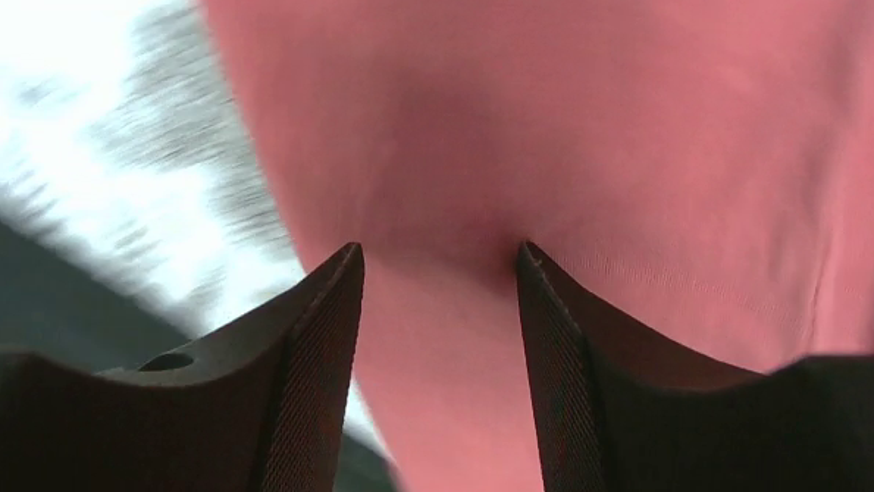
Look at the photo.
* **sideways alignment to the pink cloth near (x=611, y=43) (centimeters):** right 3.6
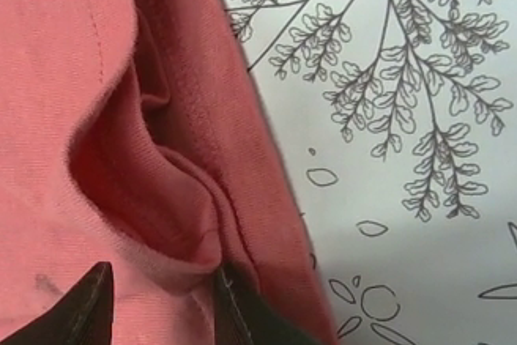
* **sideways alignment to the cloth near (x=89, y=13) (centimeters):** left 1.9
